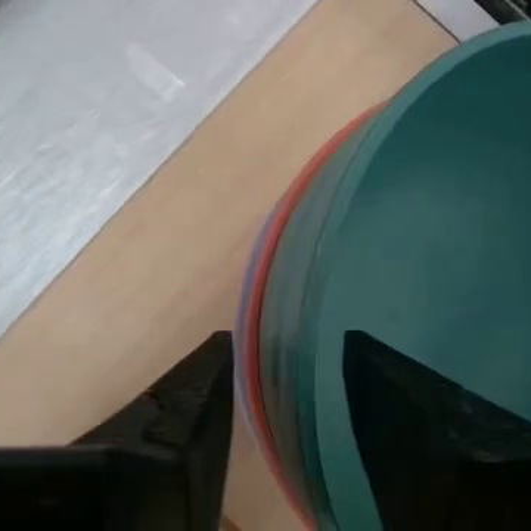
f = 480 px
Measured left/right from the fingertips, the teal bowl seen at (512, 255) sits nine centimetres right.
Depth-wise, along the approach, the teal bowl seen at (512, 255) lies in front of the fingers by eight centimetres.
